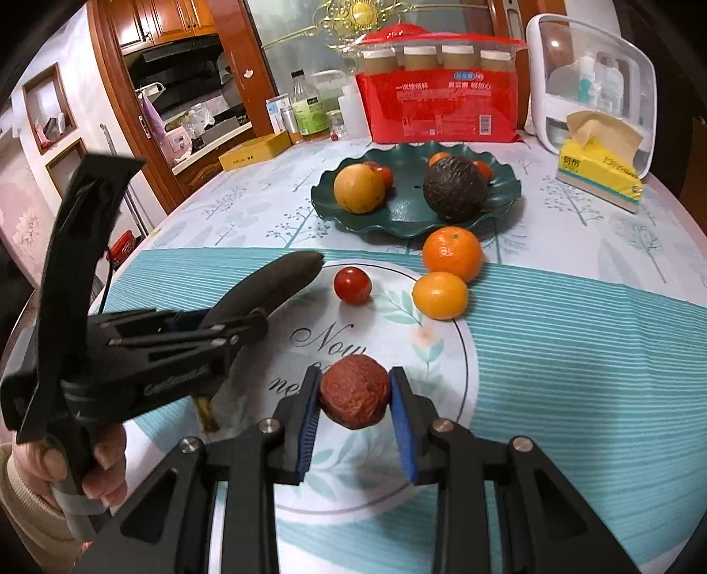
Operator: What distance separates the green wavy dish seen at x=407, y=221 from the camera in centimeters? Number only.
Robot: 25.3
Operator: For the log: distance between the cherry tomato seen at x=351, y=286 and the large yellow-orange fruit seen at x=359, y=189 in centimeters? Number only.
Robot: 11.9
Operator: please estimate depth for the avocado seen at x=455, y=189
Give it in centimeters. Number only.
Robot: 20.1
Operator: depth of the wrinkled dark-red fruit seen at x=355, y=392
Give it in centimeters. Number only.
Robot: 10.0
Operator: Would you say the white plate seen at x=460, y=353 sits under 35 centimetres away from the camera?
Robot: yes
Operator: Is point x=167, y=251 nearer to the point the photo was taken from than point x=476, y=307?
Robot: no
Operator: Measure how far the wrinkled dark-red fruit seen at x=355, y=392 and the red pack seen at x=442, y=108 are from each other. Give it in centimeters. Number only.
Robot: 47.3
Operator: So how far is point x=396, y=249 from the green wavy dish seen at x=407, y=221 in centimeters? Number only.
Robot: 4.0
